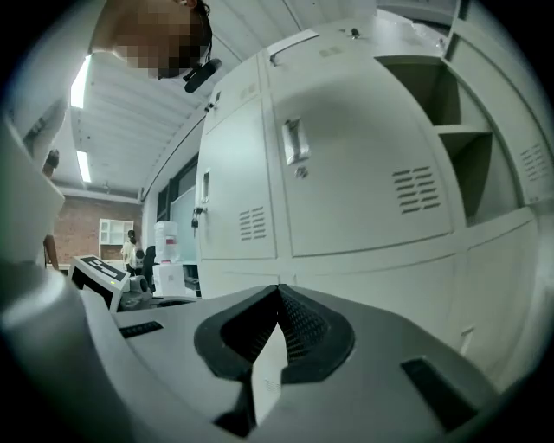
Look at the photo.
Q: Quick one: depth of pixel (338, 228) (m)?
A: 0.19
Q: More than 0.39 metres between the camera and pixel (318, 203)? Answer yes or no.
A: No.
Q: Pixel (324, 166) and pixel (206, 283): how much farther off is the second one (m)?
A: 0.13
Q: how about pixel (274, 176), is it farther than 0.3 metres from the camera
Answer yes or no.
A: No.
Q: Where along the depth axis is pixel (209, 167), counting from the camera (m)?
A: 0.38
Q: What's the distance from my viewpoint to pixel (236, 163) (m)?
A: 0.31
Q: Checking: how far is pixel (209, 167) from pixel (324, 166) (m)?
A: 0.35
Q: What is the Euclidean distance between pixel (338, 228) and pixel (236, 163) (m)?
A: 0.28
